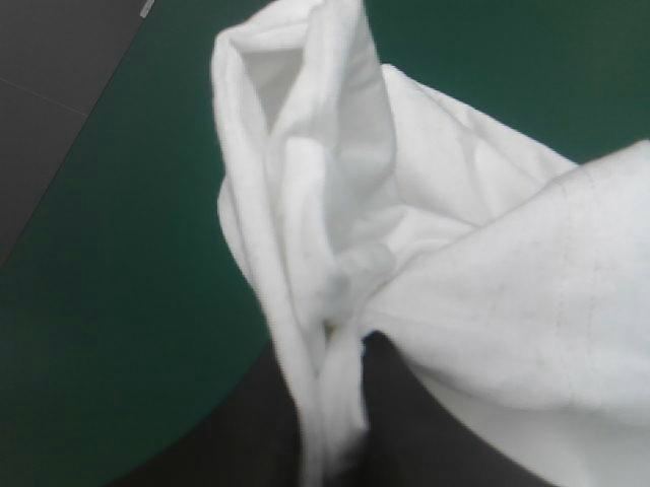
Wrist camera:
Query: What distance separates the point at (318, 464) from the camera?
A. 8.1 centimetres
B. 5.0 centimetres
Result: A
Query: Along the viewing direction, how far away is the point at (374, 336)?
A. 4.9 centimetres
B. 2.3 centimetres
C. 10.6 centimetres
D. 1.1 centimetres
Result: C
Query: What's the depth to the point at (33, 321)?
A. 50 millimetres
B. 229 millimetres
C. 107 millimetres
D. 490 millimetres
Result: D
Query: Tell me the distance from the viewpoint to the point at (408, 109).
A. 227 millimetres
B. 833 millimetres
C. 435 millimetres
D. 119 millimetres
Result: A
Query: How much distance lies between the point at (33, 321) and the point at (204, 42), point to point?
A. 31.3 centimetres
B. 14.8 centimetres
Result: A
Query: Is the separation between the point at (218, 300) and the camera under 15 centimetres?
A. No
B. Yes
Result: A
